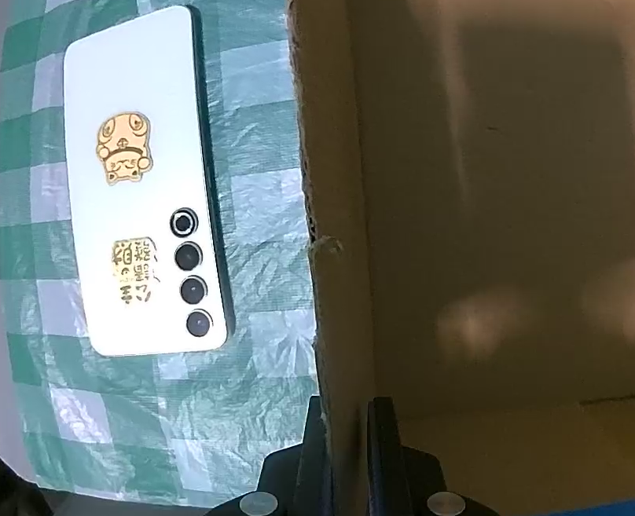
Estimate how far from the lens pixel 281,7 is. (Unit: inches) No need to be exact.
8 in

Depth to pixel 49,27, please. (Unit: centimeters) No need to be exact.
22 cm

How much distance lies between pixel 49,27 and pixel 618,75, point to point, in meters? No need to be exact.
0.29 m

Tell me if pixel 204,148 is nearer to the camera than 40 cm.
Yes

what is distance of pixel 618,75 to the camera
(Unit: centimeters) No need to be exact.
18 cm

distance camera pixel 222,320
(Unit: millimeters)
211 mm

